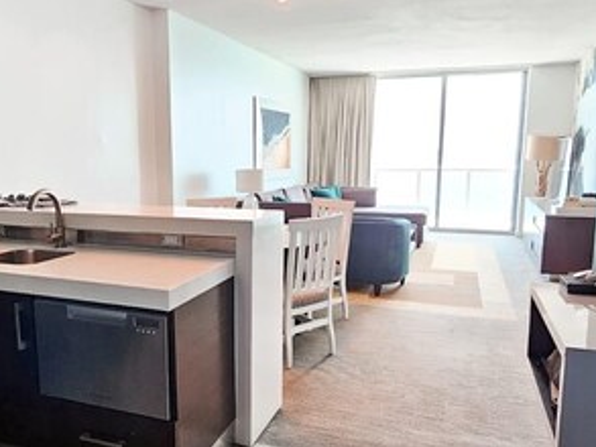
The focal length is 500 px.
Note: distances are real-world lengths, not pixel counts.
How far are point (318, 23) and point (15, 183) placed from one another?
3.22 m

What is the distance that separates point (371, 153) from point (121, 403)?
7.12 m

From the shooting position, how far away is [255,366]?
2.16 metres

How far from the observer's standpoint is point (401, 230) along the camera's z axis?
451 centimetres

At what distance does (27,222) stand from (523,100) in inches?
289

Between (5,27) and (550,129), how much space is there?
7086 millimetres

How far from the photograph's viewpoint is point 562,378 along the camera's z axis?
1.20 meters

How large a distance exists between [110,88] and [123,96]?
0.51ft

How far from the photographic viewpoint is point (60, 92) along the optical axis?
10.6ft

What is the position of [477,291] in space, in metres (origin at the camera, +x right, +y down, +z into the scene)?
(1.65, 0.65, 4.84)

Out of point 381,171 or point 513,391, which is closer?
point 513,391

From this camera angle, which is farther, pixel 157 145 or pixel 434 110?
pixel 434 110

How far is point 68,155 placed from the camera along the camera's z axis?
3.32 metres

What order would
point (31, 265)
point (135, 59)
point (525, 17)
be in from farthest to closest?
point (525, 17) → point (135, 59) → point (31, 265)

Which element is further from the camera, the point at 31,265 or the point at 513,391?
the point at 513,391

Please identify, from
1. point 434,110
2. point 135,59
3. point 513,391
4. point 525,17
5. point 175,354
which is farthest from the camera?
point 434,110

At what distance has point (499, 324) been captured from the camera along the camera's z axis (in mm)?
3933

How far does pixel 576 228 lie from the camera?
411cm

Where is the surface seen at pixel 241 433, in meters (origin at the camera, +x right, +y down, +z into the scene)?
(-0.26, 0.94, 2.18)

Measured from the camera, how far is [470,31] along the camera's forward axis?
532 cm

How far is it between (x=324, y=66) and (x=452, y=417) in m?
5.94

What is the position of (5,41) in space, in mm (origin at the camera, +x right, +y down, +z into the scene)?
(-1720, -1059, 2786)

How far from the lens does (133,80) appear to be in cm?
404
